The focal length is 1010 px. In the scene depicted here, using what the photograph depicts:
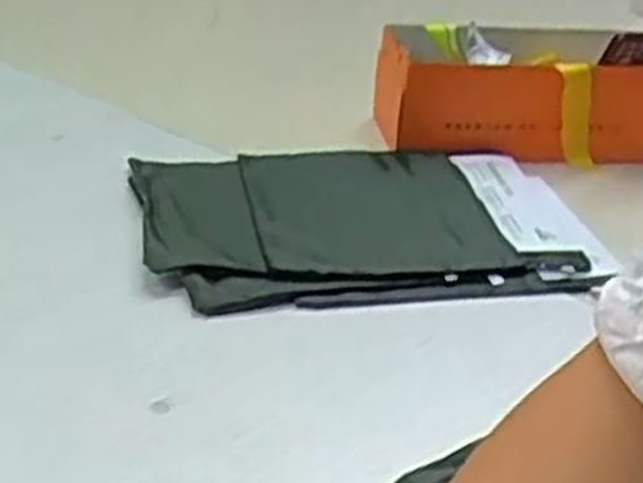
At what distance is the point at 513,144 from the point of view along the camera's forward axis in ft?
4.026

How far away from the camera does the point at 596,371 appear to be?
35.9 cm

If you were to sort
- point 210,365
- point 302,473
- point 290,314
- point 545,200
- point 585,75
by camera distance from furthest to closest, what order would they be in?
point 585,75, point 545,200, point 290,314, point 210,365, point 302,473

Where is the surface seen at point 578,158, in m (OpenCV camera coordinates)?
(0.313, -0.101, 1.239)

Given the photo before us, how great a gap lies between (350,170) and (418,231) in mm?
145

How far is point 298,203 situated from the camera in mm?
981

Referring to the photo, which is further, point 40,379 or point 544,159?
point 544,159

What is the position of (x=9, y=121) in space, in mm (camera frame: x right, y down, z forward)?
(-377, -144, 1207)

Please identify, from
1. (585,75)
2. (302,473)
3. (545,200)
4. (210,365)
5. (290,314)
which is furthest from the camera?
(585,75)

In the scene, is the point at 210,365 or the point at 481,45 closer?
the point at 210,365

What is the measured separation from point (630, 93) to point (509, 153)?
0.541 feet

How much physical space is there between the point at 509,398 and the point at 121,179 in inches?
21.32

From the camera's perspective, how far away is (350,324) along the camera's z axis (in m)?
0.836

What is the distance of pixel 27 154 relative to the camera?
1.128m

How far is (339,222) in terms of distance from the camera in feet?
3.147

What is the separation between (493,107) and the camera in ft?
3.951

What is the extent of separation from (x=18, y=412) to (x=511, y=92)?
736 mm

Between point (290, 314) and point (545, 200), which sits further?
point (545, 200)

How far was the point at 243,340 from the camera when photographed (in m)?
0.792

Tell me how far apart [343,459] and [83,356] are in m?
0.219

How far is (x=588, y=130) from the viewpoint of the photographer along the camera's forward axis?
1227mm

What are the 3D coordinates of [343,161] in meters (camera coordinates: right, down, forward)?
(0.023, -0.087, 1.096)

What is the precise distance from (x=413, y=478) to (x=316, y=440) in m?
0.098
